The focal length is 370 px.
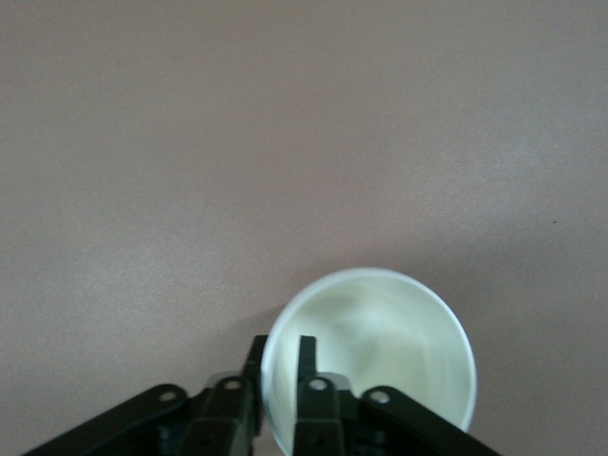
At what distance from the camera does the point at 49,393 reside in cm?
20.7

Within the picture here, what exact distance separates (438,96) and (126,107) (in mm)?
196

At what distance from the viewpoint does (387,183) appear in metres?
0.225

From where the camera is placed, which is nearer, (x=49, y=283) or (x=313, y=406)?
(x=313, y=406)

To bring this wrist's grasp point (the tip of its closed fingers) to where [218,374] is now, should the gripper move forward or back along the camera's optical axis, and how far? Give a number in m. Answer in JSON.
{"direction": "forward", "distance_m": 0.031}

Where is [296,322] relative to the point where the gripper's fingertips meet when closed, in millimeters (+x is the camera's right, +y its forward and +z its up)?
(5, 38, 13)

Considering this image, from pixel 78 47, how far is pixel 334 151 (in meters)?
0.176

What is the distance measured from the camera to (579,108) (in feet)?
0.763

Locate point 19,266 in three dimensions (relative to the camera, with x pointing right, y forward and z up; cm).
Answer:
(-17.0, 21.5, -2.0)

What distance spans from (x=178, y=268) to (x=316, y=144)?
0.366ft

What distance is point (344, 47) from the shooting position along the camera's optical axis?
235mm

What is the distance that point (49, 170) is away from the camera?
0.730 ft

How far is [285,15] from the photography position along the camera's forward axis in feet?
0.777

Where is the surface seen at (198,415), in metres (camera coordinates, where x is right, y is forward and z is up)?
(-0.032, 0.108, -0.054)

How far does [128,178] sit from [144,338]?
0.096 metres

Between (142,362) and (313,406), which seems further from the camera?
(142,362)

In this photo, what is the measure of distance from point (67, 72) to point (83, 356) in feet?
0.573

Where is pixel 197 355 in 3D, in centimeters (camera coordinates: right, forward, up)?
(-6.3, 21.1, -7.1)

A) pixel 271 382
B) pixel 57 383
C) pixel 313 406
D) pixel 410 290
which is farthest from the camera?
pixel 57 383

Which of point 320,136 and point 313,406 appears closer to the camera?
point 313,406

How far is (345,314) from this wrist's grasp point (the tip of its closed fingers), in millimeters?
51

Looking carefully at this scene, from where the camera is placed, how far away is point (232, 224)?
0.722 ft

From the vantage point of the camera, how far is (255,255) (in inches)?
8.59

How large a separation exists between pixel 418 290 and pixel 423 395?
0.048 meters

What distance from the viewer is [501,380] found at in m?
0.212

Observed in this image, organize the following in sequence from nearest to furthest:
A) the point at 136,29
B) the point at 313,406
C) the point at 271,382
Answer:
1. the point at 313,406
2. the point at 271,382
3. the point at 136,29

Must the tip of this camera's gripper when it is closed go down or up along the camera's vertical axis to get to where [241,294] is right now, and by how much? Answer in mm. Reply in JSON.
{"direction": "up", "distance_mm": 26}
